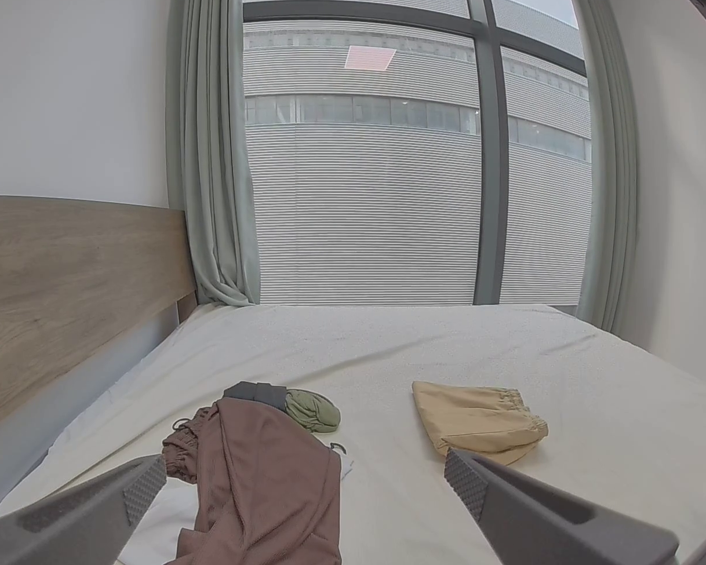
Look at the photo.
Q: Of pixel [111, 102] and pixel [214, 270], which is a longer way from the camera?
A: pixel [214, 270]
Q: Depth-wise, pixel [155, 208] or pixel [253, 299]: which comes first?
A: pixel [155, 208]
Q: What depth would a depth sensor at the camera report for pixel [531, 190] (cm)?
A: approx. 165 centimetres
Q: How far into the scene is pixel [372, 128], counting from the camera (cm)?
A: approx. 152 centimetres
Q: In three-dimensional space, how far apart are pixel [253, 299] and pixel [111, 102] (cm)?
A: approx. 106 centimetres
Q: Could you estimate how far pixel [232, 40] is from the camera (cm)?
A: approx. 113 centimetres
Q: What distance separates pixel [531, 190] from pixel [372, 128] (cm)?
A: approx. 98 centimetres
